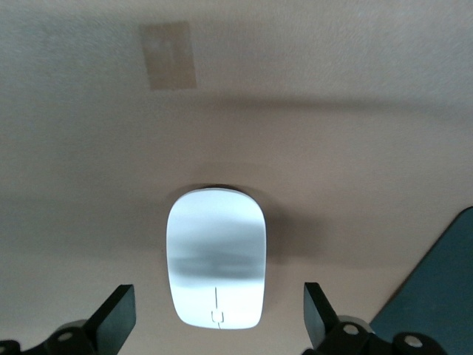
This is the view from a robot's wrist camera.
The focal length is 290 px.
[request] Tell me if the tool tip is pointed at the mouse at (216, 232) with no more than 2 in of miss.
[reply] Yes.
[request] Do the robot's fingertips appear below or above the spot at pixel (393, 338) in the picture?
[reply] Above.
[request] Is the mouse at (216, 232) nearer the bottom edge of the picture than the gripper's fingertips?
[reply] No.
